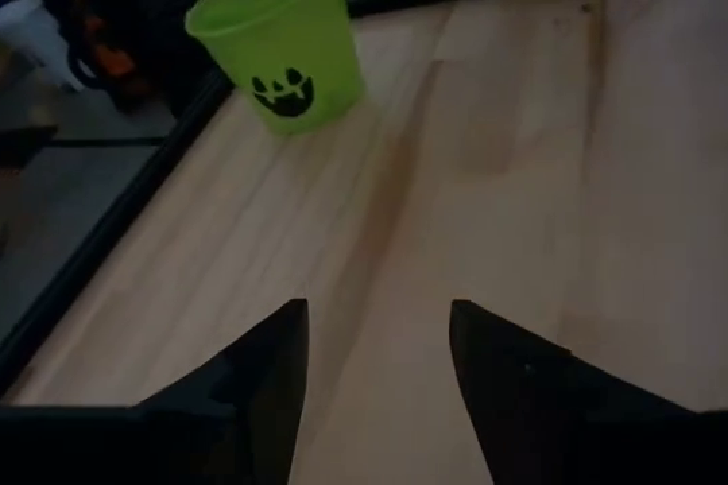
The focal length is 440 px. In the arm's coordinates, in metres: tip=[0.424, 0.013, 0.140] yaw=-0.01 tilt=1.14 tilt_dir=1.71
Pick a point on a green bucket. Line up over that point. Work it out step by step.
Green bucket: pixel (277, 41)
Going straight down, the gripper lands at: (457, 479)
Gap right in the image ~ -0.076 m
Gap up in the image ~ 0.297 m
Image right, in the arm's axes = (cos(yaw), sin(yaw)) = (cos(-0.01), sin(-0.01)) = (1.000, -0.010)
Image up, in the arm's axes = (-sin(yaw), cos(yaw)) = (0.010, 1.000)
Move = gap right * image right + gap up * image up = -0.076 * (1.000, -0.010) + 0.297 * (0.010, 1.000) = (-0.073, 0.298) m
New position = tip + move = (0.424, 0.013) + (-0.073, 0.298) = (0.351, 0.311) m
Distance to move = sqrt((-0.073)**2 + 0.298**2) = 0.307 m
Lined up before moving (within 0.02 m)? 0.307 >= 0.02, so no
